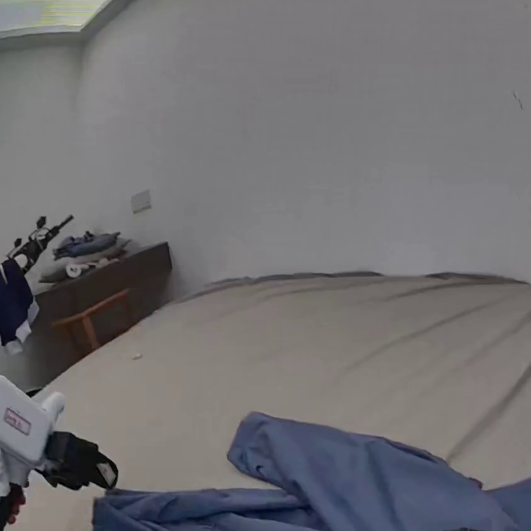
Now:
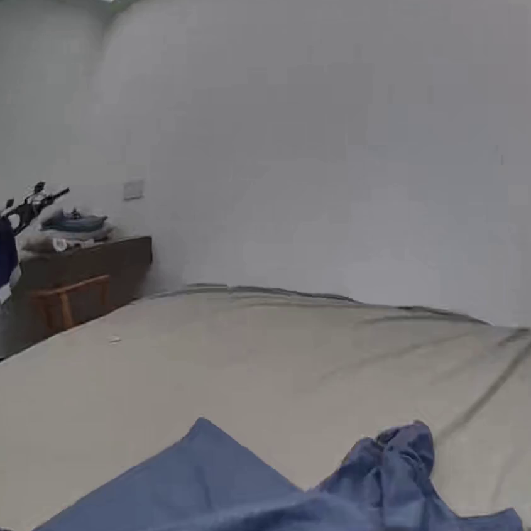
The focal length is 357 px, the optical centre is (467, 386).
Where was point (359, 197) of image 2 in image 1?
[372, 167]
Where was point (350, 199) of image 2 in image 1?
[363, 170]
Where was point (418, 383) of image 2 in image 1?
[453, 363]
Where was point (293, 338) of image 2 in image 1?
[317, 326]
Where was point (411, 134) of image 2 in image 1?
[417, 93]
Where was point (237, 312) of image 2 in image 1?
[260, 305]
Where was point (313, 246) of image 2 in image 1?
[332, 224]
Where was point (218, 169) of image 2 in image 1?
[222, 164]
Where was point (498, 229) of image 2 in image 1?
[526, 181]
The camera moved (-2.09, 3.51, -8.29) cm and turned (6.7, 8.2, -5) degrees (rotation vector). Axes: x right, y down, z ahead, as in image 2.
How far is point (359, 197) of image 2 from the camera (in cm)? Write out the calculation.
Same point in image 1: (372, 167)
Lens distortion: too large to triangulate
Estimated depth ≈ 121.3 cm
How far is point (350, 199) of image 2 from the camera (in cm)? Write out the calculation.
Same point in image 1: (363, 170)
Lens distortion: too large to triangulate
Estimated depth ≈ 121.3 cm
